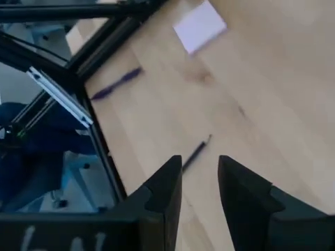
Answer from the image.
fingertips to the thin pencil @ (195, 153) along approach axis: 0.21 m
